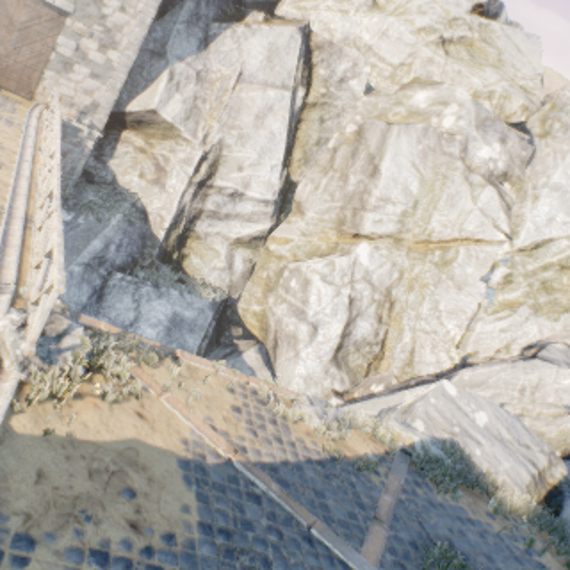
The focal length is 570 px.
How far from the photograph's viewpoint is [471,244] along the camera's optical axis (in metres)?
21.5

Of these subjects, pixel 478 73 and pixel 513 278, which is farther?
pixel 478 73

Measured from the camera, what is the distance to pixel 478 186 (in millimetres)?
22151

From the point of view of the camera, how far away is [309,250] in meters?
24.0

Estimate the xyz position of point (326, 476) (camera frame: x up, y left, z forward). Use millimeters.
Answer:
(-2980, -657, 9551)

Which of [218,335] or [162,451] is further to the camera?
[218,335]

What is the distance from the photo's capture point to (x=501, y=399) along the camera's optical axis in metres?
17.0

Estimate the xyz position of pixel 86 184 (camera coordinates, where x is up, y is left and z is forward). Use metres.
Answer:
(4.58, 8.87, 24.85)

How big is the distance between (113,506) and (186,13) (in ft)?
79.4

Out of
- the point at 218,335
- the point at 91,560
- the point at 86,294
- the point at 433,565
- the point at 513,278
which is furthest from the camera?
the point at 218,335

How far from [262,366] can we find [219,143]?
1001cm

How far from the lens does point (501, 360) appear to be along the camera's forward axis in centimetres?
1918

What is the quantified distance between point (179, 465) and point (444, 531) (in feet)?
15.5

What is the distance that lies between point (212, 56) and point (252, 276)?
1049 centimetres

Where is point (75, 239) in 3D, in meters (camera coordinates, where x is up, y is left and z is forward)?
(1.96, 8.59, 23.11)

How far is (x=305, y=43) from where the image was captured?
2608 cm

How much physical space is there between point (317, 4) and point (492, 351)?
59.3 ft

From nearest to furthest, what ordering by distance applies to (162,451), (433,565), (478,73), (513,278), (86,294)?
(162,451)
(433,565)
(513,278)
(86,294)
(478,73)

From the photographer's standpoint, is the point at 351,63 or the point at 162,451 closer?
the point at 162,451

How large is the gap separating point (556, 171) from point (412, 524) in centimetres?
1686

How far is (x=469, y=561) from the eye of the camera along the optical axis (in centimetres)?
949

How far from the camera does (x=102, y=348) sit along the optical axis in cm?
900

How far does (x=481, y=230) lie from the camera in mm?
21507
